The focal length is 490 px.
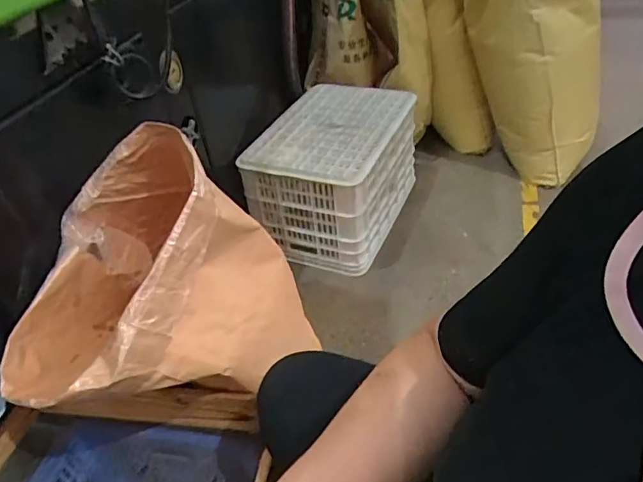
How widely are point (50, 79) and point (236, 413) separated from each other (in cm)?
53.9

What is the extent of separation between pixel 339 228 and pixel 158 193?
1.859ft

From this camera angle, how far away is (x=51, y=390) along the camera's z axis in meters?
0.706

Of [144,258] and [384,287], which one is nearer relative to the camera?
[144,258]

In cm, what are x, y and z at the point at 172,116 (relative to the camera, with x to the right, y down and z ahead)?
(-28.7, -24.2, 95.6)

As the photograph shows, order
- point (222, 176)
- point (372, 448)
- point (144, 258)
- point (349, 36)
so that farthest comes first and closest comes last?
point (349, 36) → point (222, 176) → point (144, 258) → point (372, 448)

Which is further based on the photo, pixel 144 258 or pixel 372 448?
pixel 144 258

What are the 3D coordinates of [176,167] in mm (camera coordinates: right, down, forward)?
(-228, -116, 778)

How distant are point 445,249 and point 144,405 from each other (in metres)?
0.901

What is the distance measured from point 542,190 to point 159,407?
122.2cm

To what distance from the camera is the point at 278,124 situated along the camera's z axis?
1325 mm

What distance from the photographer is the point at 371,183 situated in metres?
1.244

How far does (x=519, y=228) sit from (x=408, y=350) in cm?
108.7

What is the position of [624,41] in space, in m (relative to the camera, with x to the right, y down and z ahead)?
(0.831, -0.545, 1.355)

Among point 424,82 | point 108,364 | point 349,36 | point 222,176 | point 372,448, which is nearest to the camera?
point 372,448

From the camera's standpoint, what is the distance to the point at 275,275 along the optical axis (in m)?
0.796

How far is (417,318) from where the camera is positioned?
1.218 m

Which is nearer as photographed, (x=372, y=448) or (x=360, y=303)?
(x=372, y=448)

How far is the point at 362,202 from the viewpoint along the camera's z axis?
1217 mm

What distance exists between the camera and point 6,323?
2.260ft

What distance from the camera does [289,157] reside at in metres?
1.205

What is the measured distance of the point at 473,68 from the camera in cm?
159.3

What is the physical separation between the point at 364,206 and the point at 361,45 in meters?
0.526
